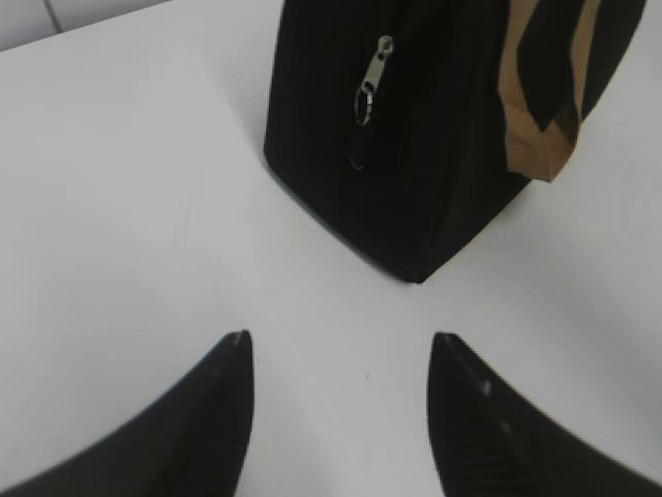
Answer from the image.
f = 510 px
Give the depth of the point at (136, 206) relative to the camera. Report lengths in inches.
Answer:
It's roughly 14.9 inches from the lens.
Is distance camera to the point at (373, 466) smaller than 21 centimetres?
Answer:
no
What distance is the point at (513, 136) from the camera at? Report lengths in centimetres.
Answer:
Around 28.9 centimetres.
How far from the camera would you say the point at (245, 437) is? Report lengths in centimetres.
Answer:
About 11.2 centimetres from the camera.
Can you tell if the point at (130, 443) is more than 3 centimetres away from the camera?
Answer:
yes
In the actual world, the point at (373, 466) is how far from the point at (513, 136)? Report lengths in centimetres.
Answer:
Close to 20.4 centimetres.
